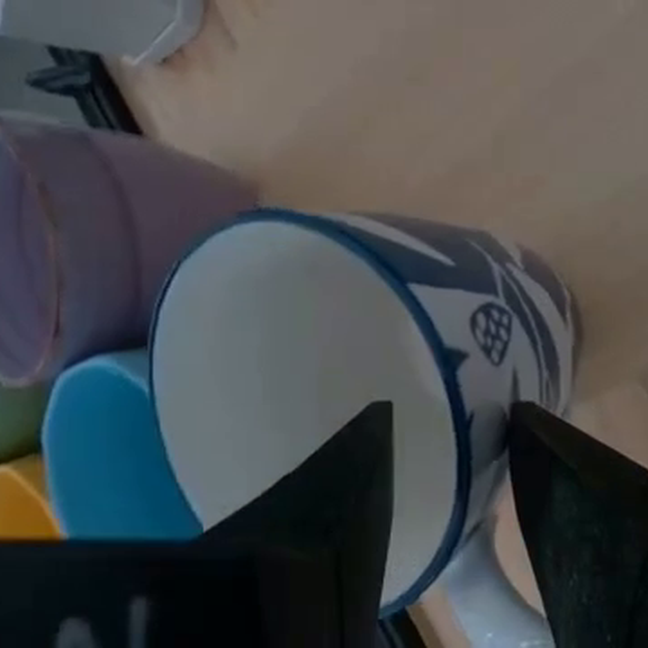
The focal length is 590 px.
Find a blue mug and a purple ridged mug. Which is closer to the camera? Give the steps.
Blue mug: at (114, 494), depth ≈ 20.3 cm
Purple ridged mug: at (71, 207), depth ≈ 16.8 cm
Compare the depths: 16.8 < 20.3
Closer: purple ridged mug
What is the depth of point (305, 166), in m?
0.238
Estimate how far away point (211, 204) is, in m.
0.215
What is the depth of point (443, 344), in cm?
9.7
